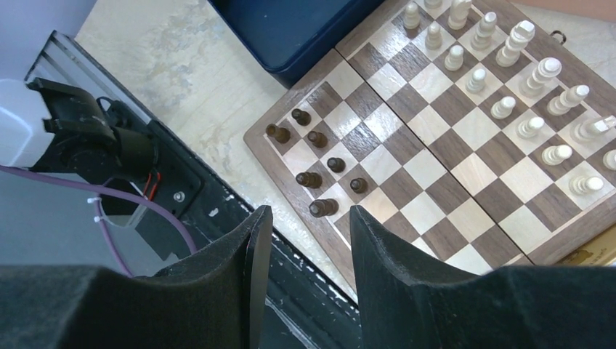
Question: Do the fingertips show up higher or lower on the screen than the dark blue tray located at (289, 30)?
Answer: Lower

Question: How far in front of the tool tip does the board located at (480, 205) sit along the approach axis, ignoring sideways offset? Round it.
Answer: 8 centimeters

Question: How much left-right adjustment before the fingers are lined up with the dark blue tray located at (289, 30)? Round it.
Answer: 3 centimeters left

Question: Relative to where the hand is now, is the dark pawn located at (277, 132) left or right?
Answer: Left

